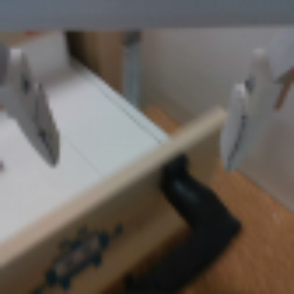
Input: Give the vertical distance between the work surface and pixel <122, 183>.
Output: 18.6 centimeters.
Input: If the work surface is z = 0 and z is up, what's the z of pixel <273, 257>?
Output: 0.0 centimeters.
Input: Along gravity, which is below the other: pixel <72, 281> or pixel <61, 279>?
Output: Pixel <72, 281>.
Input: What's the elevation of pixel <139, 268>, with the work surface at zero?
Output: 0.0 centimeters.
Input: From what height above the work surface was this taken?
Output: 41.0 centimeters.
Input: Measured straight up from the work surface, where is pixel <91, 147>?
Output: 11.2 centimeters.
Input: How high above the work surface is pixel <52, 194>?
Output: 11.1 centimeters.
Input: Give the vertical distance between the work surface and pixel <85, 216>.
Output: 17.9 centimeters.
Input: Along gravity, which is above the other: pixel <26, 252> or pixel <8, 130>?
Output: Pixel <26, 252>.
